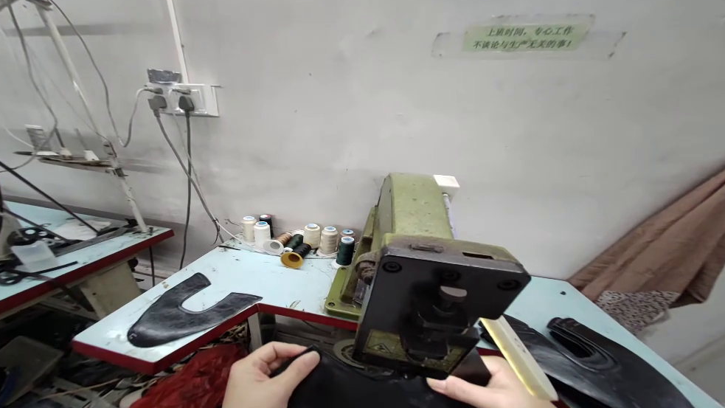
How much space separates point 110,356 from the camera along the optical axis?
0.293 m

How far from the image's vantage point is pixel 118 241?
575mm

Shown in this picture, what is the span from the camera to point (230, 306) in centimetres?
42.1

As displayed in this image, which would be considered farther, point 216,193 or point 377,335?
point 216,193

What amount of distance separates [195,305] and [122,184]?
53.0 cm

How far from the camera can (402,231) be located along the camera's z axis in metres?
0.217

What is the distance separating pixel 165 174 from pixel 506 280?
0.940 meters

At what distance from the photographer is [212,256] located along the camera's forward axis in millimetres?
600

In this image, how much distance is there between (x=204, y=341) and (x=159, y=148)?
2.417 ft

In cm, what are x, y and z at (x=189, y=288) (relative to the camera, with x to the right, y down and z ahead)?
(-40.0, 26.3, 45.6)

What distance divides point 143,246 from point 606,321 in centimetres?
126.5

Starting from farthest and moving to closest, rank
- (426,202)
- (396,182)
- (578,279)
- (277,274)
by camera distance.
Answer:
(578,279)
(277,274)
(396,182)
(426,202)

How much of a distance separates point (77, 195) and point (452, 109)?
1.415 m

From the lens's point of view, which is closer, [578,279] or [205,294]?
[205,294]

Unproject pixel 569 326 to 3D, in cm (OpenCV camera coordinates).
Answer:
(39.1, 31.6, 47.9)

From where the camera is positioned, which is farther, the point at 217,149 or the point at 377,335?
the point at 217,149

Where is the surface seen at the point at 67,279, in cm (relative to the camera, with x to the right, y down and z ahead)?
(-70.9, 23.8, 42.4)

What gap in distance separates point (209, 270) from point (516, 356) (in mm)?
635

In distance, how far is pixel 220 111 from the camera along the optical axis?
1.959 feet

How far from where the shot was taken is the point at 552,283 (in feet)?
2.366

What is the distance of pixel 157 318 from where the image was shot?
14.15 inches

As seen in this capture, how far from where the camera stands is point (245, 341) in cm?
86.7

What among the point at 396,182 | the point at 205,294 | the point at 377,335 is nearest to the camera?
the point at 377,335
